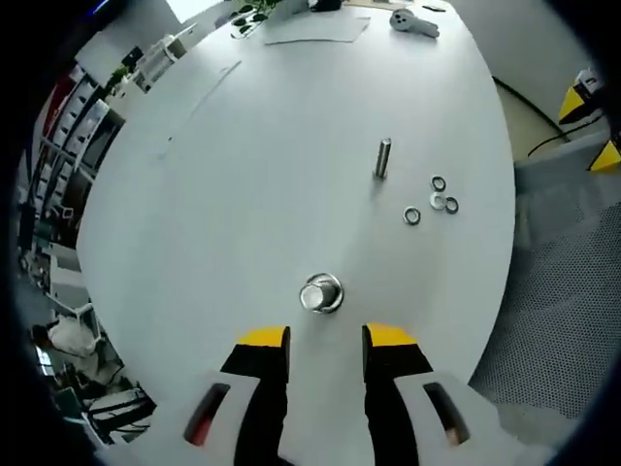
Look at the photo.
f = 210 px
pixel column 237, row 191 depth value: 23.4 centimeters.
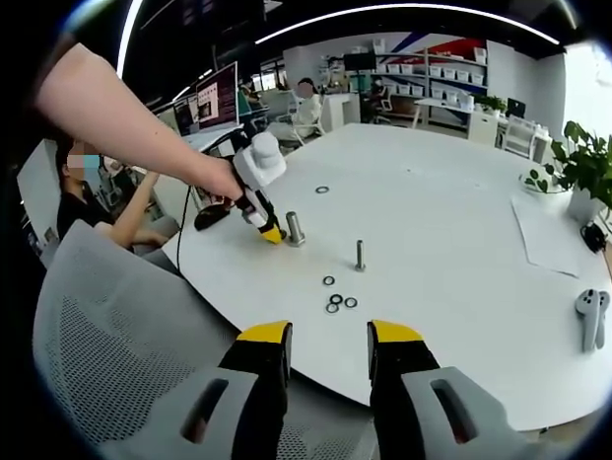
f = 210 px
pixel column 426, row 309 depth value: 24.1 centimeters.
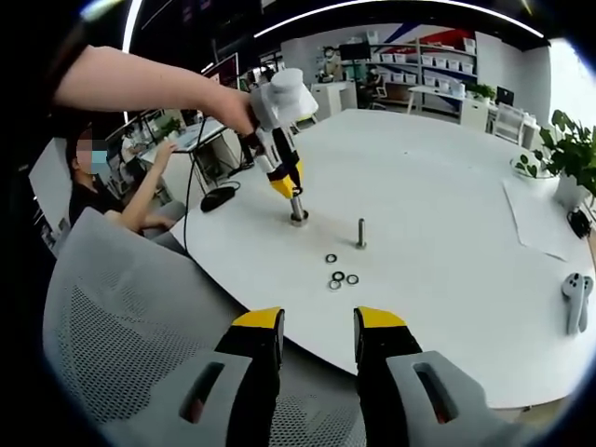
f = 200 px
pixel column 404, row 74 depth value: 376.7 centimeters.
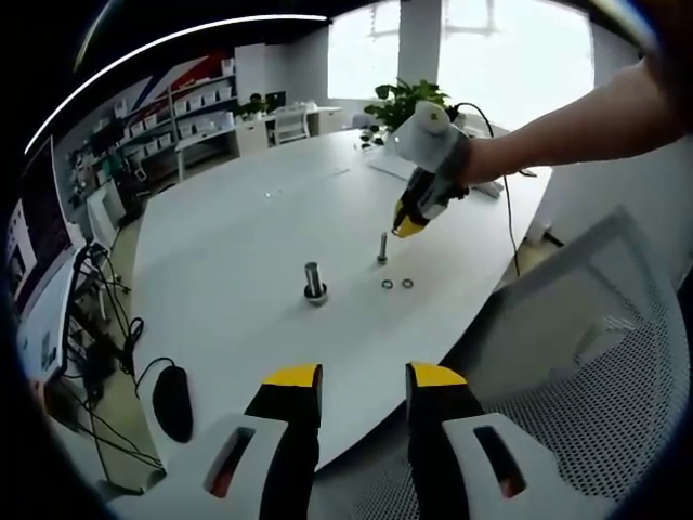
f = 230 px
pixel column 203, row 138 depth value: 218.2 centimeters.
